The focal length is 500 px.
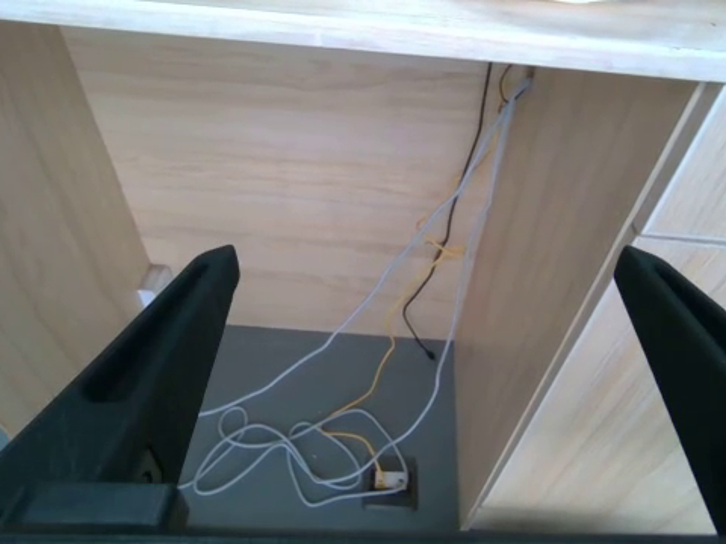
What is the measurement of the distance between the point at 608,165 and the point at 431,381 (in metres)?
0.86

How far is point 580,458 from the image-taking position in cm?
67.9

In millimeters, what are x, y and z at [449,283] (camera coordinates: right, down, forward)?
(201, 27, 1161)

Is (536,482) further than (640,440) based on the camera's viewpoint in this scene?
Yes

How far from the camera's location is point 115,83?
3.012ft

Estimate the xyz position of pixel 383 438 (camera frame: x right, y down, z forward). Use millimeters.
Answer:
(48, 378, 1148)

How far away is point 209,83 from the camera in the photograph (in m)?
0.90

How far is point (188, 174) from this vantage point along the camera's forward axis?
1.04 metres

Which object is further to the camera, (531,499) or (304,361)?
(304,361)

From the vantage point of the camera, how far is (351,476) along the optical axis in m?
1.09

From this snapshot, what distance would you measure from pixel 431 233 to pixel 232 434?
633 millimetres

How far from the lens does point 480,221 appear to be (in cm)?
102.3

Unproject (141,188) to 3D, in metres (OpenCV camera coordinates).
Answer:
(-0.449, -0.171, 1.077)

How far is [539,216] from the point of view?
2.149 feet

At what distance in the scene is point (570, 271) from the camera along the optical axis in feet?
1.73

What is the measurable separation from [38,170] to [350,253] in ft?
1.90

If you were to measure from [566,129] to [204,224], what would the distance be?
79.5 cm

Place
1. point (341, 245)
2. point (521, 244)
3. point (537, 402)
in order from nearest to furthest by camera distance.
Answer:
1. point (537, 402)
2. point (521, 244)
3. point (341, 245)

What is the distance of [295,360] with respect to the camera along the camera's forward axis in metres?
1.28

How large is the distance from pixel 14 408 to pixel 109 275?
0.31 metres

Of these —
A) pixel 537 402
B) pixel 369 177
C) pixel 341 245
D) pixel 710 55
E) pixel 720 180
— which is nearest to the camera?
pixel 710 55

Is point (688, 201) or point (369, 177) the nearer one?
point (688, 201)

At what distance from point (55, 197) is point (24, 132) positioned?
0.11 metres
